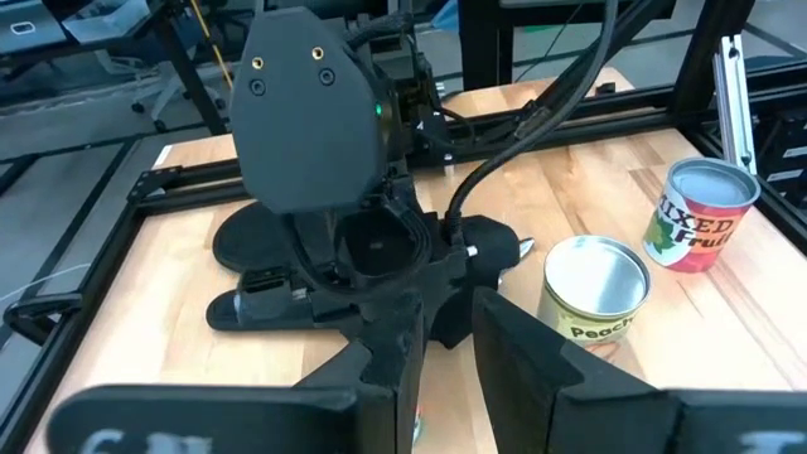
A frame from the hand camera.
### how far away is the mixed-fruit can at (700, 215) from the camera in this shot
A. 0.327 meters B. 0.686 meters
A

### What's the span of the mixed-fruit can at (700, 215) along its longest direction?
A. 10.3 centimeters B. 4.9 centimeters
A

